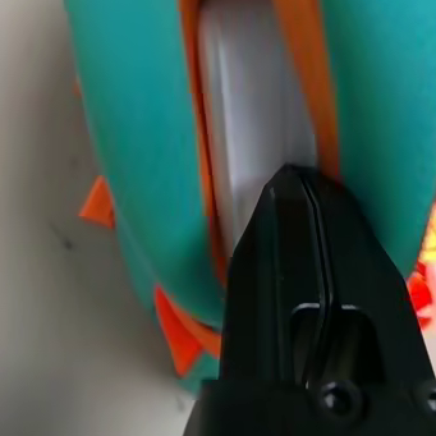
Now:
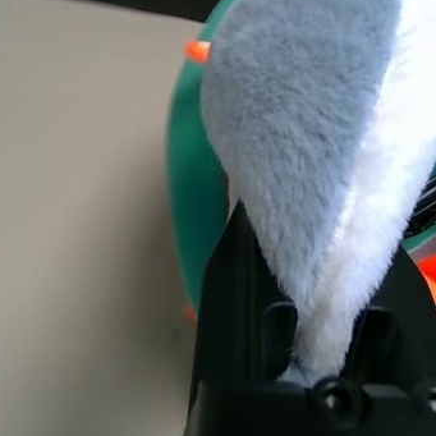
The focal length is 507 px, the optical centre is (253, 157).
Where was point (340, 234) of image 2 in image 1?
moved
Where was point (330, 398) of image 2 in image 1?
on the gripper
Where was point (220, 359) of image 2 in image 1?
on the gripper
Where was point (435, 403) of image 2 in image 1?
on the gripper
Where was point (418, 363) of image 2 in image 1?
on the gripper
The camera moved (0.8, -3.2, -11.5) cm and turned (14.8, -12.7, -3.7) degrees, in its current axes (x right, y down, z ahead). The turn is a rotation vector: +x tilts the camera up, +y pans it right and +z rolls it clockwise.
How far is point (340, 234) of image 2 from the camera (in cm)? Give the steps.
Match in image 1: it moved, so can't triangulate
Depth: about 8.1 cm
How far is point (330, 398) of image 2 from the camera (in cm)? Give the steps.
Match in image 1: it moves with the camera, so can't triangulate
Depth: about 6.2 cm
